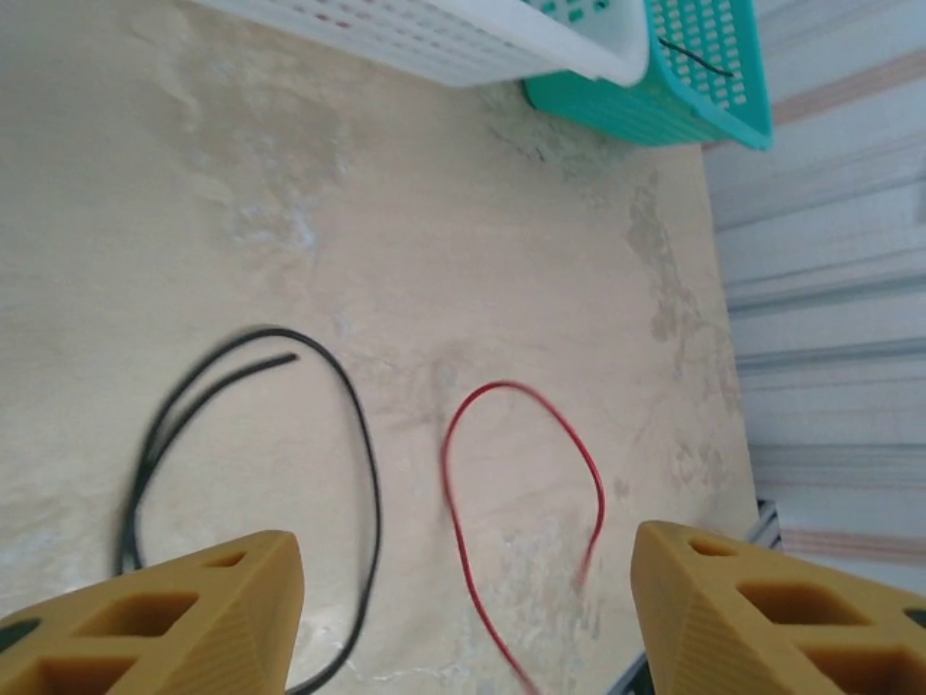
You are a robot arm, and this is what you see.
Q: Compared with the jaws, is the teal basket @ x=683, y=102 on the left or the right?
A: Aligning the TCP with the teal basket @ x=683, y=102 requires a shift to the right.
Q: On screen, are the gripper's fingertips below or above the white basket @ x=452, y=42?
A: In the image, the gripper's fingertips are below the white basket @ x=452, y=42.
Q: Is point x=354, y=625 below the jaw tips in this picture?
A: Yes.
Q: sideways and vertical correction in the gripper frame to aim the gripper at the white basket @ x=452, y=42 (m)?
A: In the gripper frame, pointing the fingers straight at the white basket @ x=452, y=42 calls for a shift of 0.005 meters left and 0.083 meters up.
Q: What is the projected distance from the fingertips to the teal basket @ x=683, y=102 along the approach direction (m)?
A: The axial distance from the jaws to the teal basket @ x=683, y=102 is 0.295 meters.
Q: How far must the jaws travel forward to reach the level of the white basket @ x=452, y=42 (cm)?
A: Counting only the direction the gripper points, the white basket @ x=452, y=42 is ahead of the jaw tips by 21.5 centimeters.
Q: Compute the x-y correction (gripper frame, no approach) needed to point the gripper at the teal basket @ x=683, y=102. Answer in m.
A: To center the teal basket @ x=683, y=102 on the tool axis, the gripper moves 0.132 meters right and 0.055 meters up.
